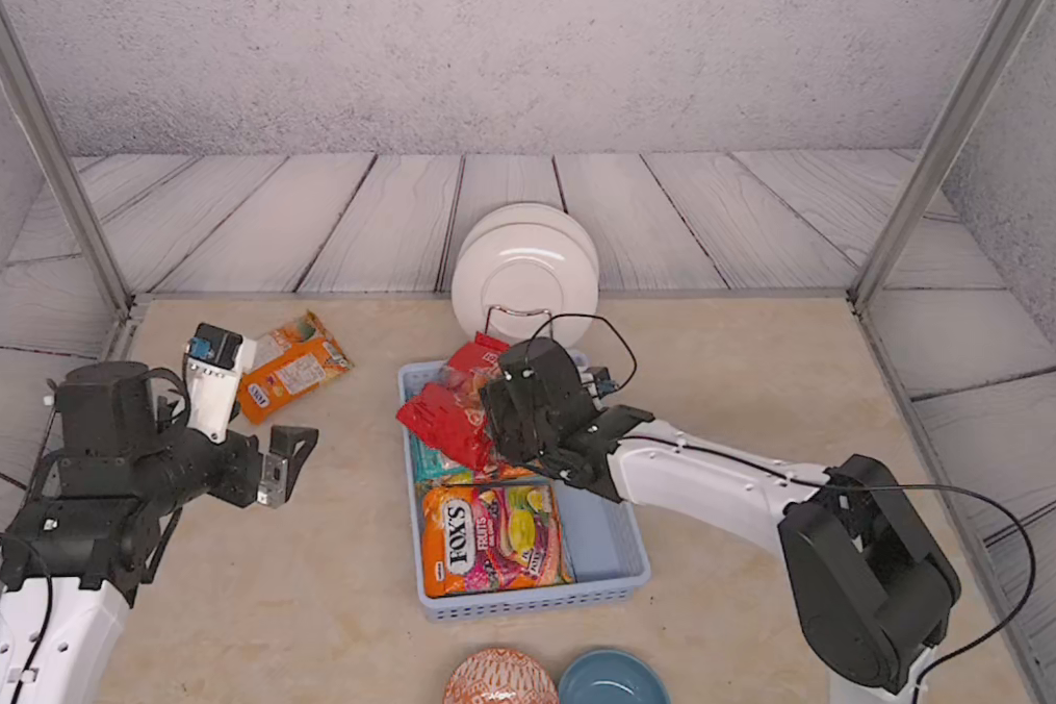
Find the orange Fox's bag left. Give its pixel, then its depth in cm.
(478, 537), 89.6 cm
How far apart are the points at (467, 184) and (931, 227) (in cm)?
66.3
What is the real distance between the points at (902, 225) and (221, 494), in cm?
101.5
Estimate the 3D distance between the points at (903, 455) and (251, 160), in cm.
96.7
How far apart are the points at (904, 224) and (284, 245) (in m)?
0.910
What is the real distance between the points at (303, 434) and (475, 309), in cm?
43.4
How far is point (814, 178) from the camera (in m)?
1.115
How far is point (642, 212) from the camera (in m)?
1.149
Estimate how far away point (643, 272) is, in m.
1.240
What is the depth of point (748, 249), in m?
1.209
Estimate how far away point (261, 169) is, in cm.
109.6
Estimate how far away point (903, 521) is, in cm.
52.8
